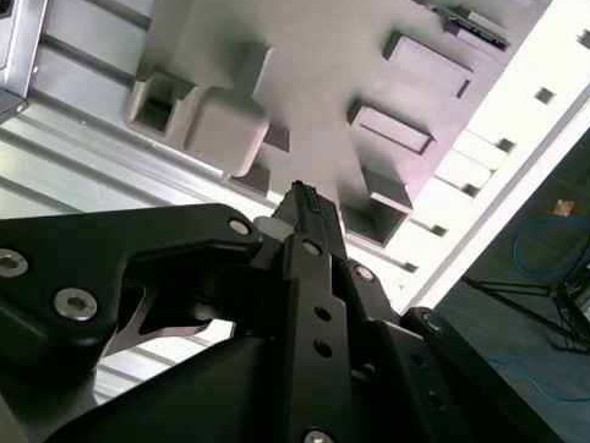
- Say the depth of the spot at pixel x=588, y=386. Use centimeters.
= 164.4
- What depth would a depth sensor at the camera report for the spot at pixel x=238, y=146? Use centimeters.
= 20.0
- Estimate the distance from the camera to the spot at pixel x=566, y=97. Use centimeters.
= 33.8
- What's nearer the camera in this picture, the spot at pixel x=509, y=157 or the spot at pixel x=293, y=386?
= spot at pixel x=293, y=386
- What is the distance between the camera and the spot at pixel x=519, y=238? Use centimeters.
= 137.5
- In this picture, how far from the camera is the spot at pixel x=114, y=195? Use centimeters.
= 37.2
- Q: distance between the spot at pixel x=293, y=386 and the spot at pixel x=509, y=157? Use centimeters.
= 33.3
